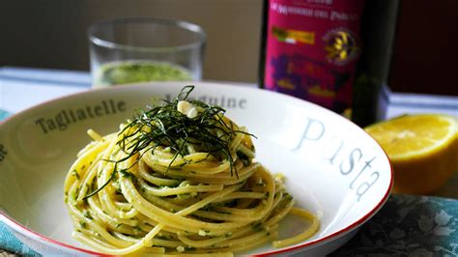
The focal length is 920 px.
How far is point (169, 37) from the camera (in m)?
0.741
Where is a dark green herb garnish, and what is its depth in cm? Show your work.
Pixel: (180, 132)
Edges: (118, 142), (251, 134)
Size in pixels = √((251 − 118)² + (142 − 134)²) = 133 px
Actual size ≈ 6.7 cm
Distance from the camera = focal length × actual size ÷ size in pixels = 920 × 6.7 ÷ 133 = 46.3 cm
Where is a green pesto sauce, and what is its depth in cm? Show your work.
Pixel: (140, 72)
Edges: (99, 73), (188, 71)
Size in pixels = √((188 − 99)² + (73 − 71)²) = 89 px
Actual size ≈ 6.4 cm
Distance from the camera = focal length × actual size ÷ size in pixels = 920 × 6.4 ÷ 89 = 66.2 cm
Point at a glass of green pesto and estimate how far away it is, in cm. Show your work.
Pixel: (145, 50)
Edges: (90, 52), (204, 48)
Size in pixels = √((204 − 90)² + (52 − 48)²) = 114 px
Actual size ≈ 8.2 cm
Distance from the camera = focal length × actual size ÷ size in pixels = 920 × 8.2 ÷ 114 = 66.2 cm
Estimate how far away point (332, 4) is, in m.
0.572
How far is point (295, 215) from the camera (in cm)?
47.5
